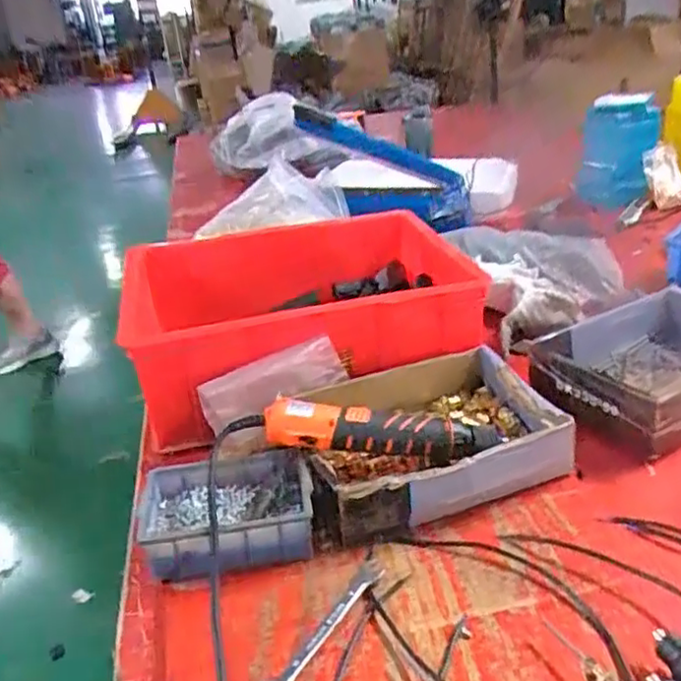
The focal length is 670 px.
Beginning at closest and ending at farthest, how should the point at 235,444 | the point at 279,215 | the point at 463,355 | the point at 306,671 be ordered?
the point at 306,671 < the point at 235,444 < the point at 463,355 < the point at 279,215

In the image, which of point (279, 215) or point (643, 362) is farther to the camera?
point (279, 215)

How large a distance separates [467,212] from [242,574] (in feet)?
3.145

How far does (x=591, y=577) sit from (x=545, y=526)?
0.238ft

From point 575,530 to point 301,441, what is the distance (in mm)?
256

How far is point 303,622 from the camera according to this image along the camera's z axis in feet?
1.700

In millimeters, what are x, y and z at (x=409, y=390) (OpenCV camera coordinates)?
(77, 55, 738)

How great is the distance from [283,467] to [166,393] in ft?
0.546

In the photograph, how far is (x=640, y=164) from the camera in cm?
131.9

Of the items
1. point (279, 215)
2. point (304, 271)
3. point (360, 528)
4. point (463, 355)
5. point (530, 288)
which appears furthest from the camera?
point (279, 215)

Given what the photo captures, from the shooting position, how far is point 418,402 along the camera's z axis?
0.745 meters

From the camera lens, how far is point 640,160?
131.8 centimetres

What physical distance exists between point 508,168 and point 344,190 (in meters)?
0.356

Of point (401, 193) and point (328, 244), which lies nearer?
point (328, 244)

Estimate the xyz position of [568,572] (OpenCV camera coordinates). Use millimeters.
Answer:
(184, 187, 538)

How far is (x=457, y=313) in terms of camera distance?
2.411 feet

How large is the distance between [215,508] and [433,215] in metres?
0.873

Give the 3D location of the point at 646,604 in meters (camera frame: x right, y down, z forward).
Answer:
(0.230, 0.199, 0.502)

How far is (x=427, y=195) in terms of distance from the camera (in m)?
1.341

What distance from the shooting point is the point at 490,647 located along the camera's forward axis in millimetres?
484

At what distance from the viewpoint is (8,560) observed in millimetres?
1891

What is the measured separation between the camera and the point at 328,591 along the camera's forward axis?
0.541m

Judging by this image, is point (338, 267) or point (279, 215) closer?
point (338, 267)
